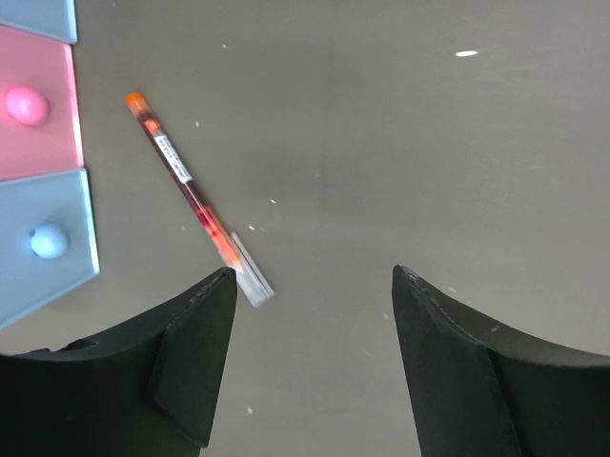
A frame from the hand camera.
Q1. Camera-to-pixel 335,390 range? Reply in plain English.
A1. About 23.5 cm from the camera.

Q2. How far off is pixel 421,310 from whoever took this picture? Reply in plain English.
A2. Estimated at 10.7 cm.

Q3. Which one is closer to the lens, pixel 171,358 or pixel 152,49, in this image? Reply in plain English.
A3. Going with pixel 171,358.

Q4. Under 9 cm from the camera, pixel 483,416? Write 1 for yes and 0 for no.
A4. 1

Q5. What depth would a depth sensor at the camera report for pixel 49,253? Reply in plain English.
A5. Somewhere near 20.9 cm.

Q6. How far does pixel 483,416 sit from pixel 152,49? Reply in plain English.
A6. Looks like 22.9 cm.

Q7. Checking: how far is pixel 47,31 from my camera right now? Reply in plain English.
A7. Around 20.0 cm.

